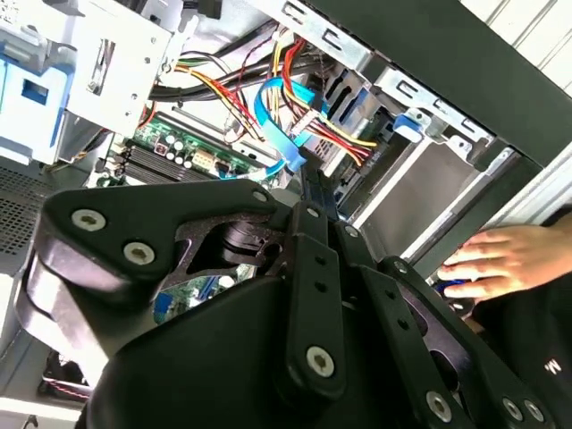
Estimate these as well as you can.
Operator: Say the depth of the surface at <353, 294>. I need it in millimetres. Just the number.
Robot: 102
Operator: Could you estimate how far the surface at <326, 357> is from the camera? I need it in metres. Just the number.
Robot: 0.067
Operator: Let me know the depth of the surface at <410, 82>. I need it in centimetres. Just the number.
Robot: 18.1
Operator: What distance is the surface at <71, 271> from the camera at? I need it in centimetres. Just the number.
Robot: 6.8
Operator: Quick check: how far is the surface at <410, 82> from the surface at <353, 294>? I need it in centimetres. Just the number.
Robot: 12.8
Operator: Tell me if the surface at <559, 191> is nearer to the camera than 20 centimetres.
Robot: no
